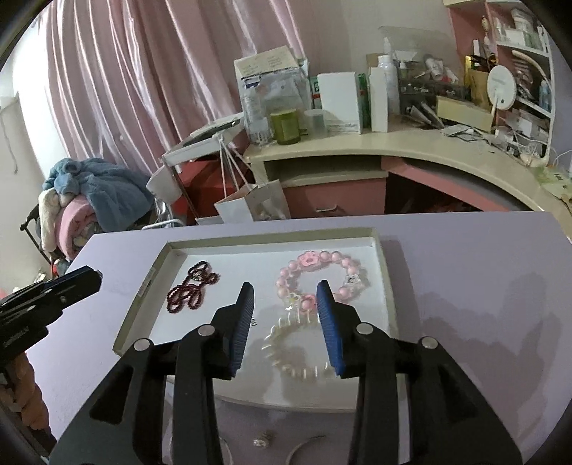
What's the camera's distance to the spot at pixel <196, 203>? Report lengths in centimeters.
It's about 69.0 centimeters away.
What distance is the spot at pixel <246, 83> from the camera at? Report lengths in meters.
Roughly 0.577 meters.
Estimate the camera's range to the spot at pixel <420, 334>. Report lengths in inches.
Roughly 6.3 inches.
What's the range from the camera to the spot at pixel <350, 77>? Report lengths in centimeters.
The camera is 46.3 centimeters from the spot at pixel <350, 77>.
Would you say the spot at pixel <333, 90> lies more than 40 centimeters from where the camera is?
yep
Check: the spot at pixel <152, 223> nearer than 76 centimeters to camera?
nope
